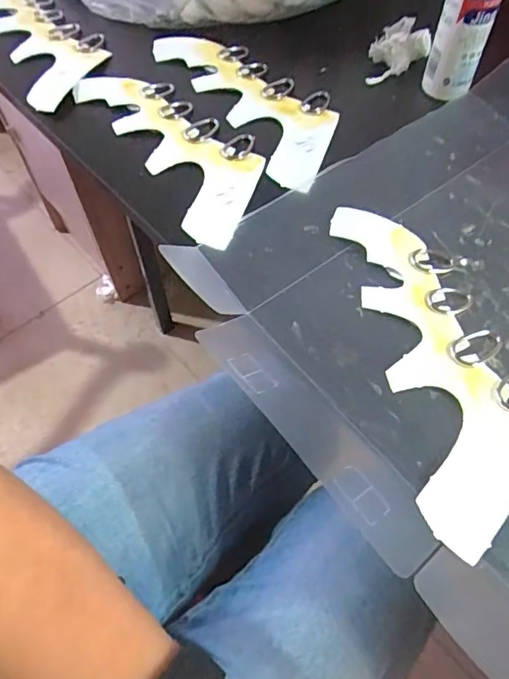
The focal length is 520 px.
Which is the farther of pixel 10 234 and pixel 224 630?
pixel 10 234

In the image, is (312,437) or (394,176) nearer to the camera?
(312,437)

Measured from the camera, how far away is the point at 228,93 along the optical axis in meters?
0.436

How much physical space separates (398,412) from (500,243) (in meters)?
0.148

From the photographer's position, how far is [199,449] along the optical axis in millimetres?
433

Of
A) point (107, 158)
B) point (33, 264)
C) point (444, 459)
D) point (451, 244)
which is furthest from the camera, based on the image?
point (33, 264)

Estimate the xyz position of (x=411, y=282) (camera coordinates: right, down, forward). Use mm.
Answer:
(100, -36, 329)

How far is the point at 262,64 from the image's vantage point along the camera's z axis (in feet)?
1.490

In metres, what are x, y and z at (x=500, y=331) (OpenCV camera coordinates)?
(0.148, -0.005, 0.312)

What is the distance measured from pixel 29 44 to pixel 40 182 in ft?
2.593

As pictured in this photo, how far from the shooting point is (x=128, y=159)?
15.83 inches

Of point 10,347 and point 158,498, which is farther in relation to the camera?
point 10,347

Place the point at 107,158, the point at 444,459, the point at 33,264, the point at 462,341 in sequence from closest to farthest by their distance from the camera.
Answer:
the point at 444,459
the point at 462,341
the point at 107,158
the point at 33,264

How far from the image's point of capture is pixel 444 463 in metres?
0.265

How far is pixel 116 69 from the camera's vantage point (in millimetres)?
457

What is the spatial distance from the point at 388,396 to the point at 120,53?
1.318 ft

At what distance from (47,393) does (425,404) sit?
1003 mm

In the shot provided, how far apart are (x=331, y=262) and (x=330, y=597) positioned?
0.233 metres

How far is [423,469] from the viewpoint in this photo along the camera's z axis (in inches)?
10.53

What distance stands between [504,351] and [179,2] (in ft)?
1.340

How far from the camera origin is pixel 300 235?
1.142 ft

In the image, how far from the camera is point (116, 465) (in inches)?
16.35

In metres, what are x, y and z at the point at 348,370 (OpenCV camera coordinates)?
(0.055, 0.018, 0.303)
